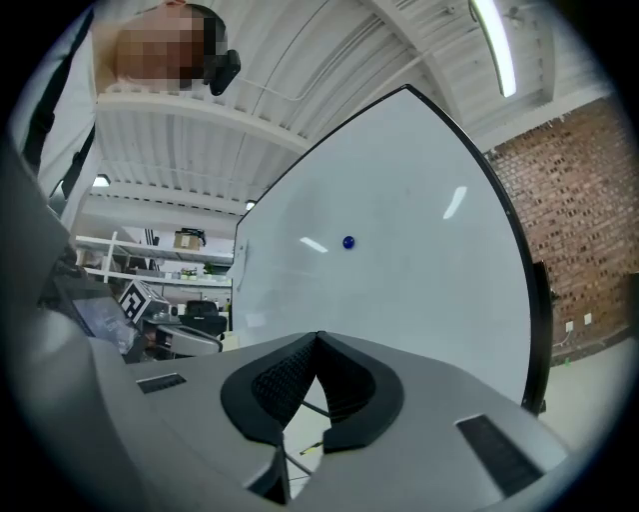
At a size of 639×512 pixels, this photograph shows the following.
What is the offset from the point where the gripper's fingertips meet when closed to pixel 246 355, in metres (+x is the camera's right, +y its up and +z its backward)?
(-0.031, 0.001, 0.042)

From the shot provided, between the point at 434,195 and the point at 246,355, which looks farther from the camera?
the point at 434,195

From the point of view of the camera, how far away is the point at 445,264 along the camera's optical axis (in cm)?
22.1

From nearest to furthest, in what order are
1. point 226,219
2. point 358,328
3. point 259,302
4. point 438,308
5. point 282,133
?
point 438,308, point 358,328, point 259,302, point 282,133, point 226,219

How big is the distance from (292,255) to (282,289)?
0.425 feet

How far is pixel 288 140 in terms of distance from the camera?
1415mm

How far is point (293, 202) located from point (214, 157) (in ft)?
6.461

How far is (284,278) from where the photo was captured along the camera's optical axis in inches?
20.65

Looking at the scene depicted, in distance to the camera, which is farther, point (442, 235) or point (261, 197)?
point (261, 197)

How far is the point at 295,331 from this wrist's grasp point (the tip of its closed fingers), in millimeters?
402

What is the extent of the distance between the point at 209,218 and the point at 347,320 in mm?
3305

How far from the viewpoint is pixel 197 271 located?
190.0 cm

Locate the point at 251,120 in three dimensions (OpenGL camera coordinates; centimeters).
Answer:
(-71.1, 138.9, -117.0)

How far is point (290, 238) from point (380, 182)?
351mm

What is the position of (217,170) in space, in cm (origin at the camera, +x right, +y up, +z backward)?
(-149.7, 122.4, -177.7)

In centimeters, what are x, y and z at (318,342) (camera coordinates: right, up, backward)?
(-0.1, -6.4, -10.0)

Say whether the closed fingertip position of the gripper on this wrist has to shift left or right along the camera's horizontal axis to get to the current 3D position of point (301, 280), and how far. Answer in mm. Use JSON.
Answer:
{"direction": "left", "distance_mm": 51}

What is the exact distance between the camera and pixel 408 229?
276 mm

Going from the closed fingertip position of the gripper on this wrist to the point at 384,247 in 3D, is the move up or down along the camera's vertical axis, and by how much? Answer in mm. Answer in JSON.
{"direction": "up", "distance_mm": 67}

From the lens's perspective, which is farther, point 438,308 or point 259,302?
point 259,302

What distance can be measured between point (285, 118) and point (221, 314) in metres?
2.702

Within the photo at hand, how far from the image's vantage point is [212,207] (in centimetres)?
238.2

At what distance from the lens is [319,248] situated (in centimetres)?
43.4

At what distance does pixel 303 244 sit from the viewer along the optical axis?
485 millimetres

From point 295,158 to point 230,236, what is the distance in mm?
2019

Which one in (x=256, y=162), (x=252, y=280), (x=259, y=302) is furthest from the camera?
(x=256, y=162)

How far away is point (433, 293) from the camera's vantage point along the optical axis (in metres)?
0.228
